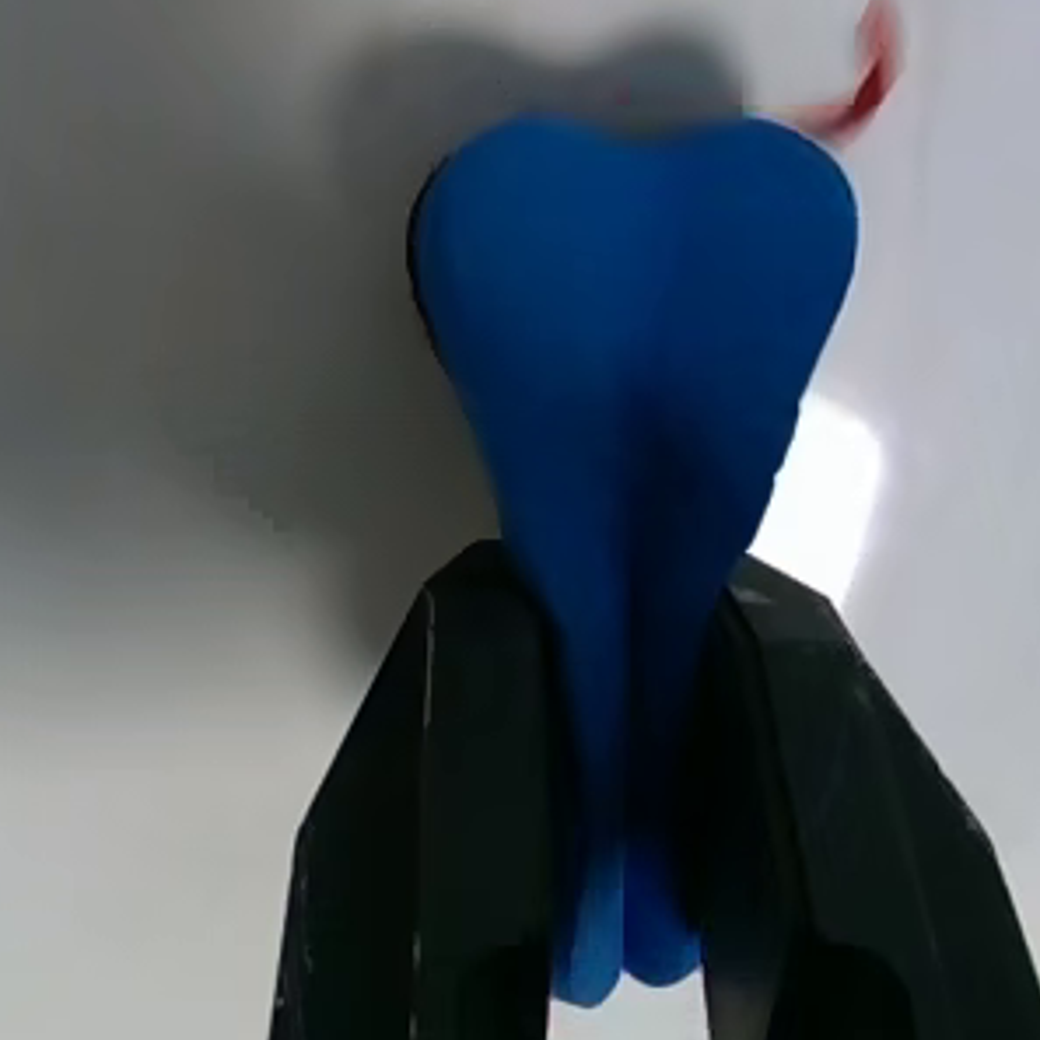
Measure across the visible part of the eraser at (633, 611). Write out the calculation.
Actual size: about 6.8 cm
Edge pixels: (633, 138), (633, 975)
Size in pixels = 975 - 138 = 837 px
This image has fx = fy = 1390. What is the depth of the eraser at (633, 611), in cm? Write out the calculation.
Depth = focal length * actual size / size in pixels = 1390 * 6.8 / 837 = 11.3 cm
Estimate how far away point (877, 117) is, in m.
0.133
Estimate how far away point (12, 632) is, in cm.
14.1
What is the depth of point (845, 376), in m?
0.145
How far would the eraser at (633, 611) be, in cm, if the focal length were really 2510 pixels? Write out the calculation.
Depth = focal length * actual size / size in pixels = 2510 * 6.8 / 837 = 20.4 cm
